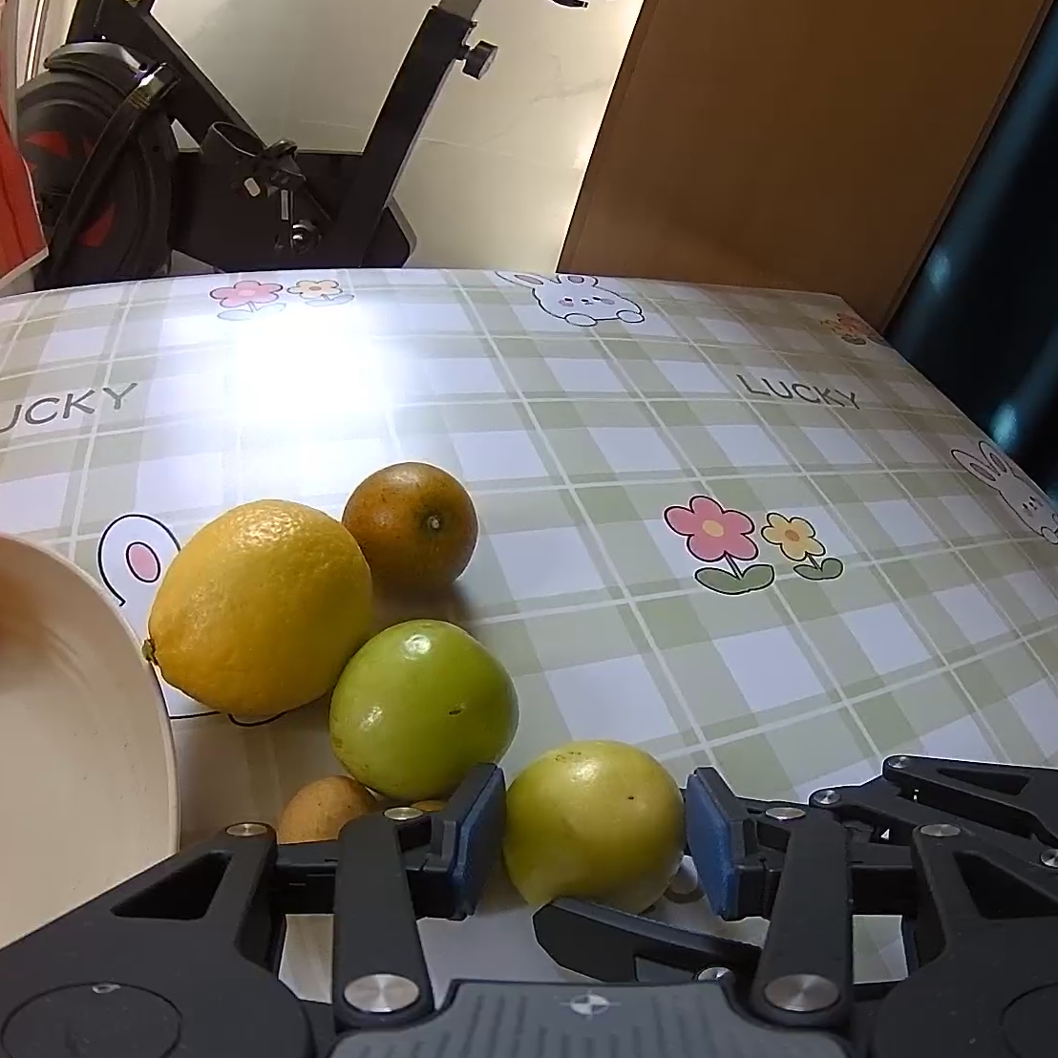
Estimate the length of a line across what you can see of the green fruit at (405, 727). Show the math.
Actual size ≈ 4.5 cm
Endpoints: (355, 778), (484, 649)
Apparent size = √((484 − 355)² + (778 − 649)²) = 182 px
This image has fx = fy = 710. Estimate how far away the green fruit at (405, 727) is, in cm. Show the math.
Distance = focal length × actual size ÷ apparent size = 710 × 4.5 ÷ 182 = 17.6 cm
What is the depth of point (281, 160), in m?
0.647
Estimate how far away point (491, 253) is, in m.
1.127
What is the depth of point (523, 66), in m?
0.877
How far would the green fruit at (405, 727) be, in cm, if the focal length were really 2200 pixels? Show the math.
Distance = focal length × actual size ÷ apparent size = 2200 × 4.5 ÷ 182 = 54.4 cm
